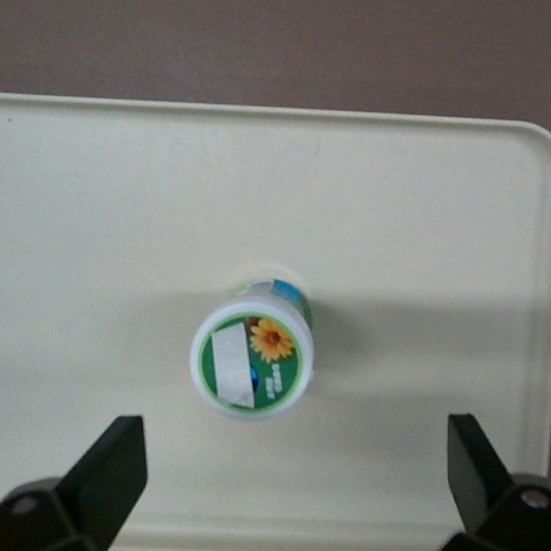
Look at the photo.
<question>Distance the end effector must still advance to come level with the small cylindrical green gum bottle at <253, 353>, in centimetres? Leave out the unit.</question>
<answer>7.0</answer>
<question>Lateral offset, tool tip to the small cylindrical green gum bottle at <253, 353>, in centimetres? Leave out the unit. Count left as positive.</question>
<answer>2.5</answer>
